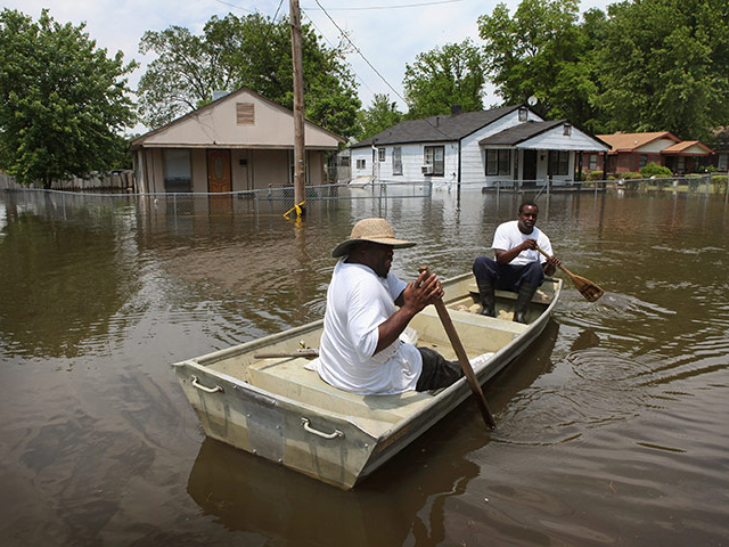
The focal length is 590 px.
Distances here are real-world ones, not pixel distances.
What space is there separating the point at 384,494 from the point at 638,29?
47.1 m

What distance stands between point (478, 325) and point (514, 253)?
131cm

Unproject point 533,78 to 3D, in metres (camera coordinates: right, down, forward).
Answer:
(14.57, -16.81, 50.81)

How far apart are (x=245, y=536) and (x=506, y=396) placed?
2806 mm

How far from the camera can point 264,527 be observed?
356cm

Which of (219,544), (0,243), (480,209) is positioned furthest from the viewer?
(480,209)

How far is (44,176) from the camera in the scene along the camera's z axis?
90.7ft

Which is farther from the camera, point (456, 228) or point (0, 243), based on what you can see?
point (456, 228)

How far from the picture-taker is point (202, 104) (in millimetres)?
52378

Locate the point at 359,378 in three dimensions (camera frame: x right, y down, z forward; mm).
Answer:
(-36, 740, 4153)

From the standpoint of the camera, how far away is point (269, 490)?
3927 millimetres

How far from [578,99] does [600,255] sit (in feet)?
150

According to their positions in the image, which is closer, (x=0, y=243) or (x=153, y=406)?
(x=153, y=406)

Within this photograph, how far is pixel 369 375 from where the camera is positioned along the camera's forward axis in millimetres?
4121

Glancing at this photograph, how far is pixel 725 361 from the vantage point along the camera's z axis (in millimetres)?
6023

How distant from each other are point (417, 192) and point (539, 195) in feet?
24.3

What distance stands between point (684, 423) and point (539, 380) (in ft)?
4.45

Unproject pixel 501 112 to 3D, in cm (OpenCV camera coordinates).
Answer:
(805, -945, 3462)

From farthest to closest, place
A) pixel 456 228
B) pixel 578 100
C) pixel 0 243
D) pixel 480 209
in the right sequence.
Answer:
1. pixel 578 100
2. pixel 480 209
3. pixel 456 228
4. pixel 0 243

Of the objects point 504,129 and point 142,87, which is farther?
point 142,87

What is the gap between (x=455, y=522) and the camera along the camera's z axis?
3.60m

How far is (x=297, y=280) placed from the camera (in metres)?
10.0

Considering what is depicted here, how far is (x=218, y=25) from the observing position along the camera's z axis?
4964cm
